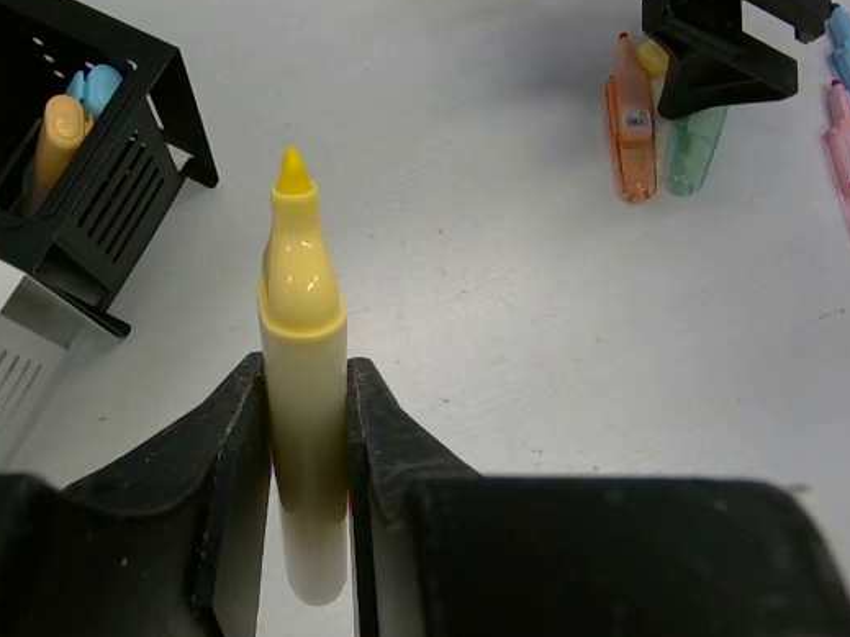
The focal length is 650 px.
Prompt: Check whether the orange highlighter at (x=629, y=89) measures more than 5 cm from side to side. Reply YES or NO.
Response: NO

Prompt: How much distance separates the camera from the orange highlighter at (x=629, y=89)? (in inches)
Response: 15.7

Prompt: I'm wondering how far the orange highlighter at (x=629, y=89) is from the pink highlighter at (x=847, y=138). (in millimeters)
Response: 141

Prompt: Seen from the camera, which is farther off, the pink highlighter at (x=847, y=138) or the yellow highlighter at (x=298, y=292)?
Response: pink highlighter

